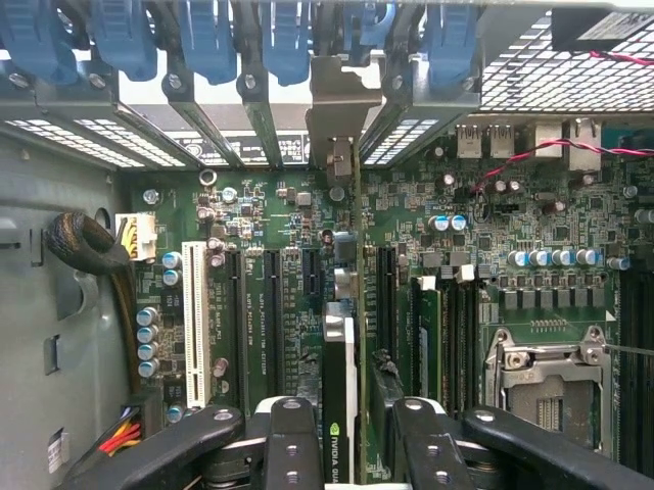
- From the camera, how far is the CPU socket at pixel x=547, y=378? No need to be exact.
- About 23 cm.
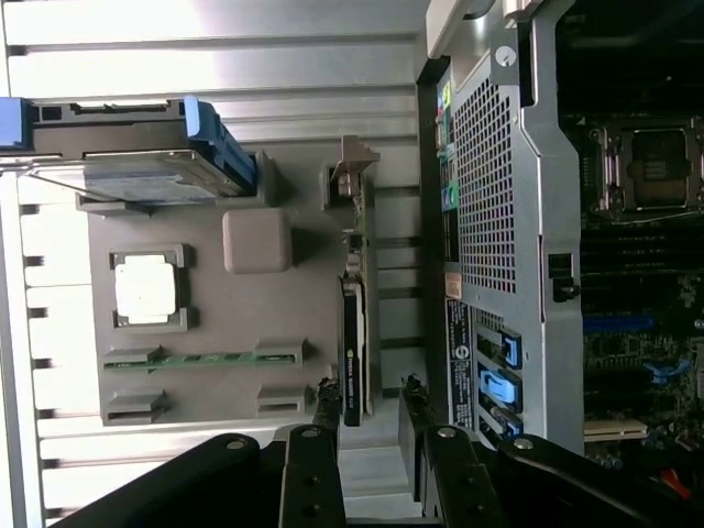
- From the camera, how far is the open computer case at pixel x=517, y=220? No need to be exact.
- About 19 cm.
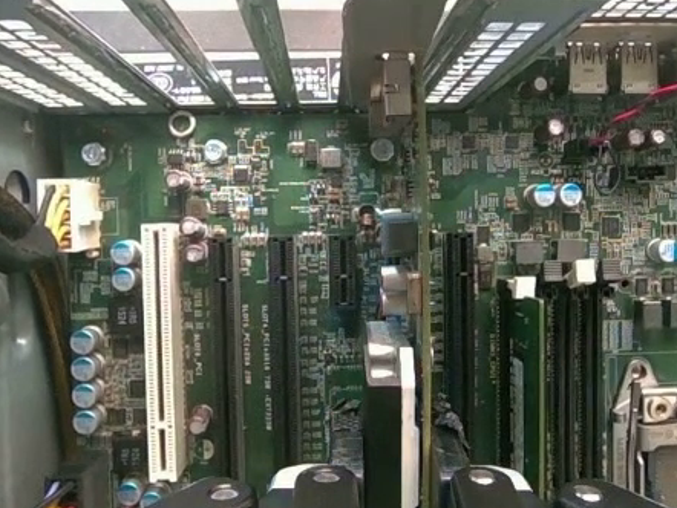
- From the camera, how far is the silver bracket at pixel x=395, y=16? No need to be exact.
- About 11 cm.
